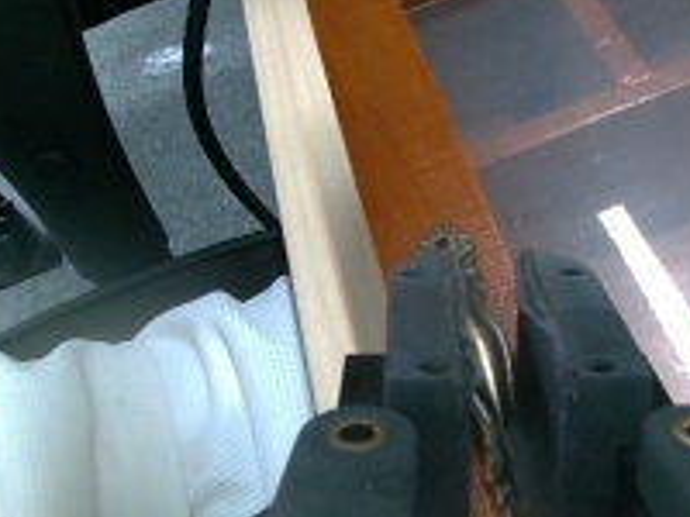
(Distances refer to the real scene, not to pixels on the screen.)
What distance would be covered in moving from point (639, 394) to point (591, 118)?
0.439 ft

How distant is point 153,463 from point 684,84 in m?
0.23

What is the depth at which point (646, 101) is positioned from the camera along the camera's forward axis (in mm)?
196

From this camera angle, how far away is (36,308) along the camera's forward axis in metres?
1.27

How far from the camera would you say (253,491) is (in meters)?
0.27

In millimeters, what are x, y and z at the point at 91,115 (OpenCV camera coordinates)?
(-134, -77, 416)

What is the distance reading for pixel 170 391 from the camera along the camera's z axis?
313 millimetres

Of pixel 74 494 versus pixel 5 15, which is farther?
pixel 5 15

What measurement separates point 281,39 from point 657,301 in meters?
0.21

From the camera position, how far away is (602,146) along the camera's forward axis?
192mm

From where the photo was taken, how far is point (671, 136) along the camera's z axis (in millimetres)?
189

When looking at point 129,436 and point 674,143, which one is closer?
point 674,143

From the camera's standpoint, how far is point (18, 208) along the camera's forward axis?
1.40 meters

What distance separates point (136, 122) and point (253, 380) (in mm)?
1244

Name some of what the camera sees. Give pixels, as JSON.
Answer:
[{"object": "small metal latch", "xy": [484, 367]}]

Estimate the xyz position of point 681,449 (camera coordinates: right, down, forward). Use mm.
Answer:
(32, 18, 69)

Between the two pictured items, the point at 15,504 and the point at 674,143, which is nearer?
the point at 674,143

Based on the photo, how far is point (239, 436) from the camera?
0.948 ft
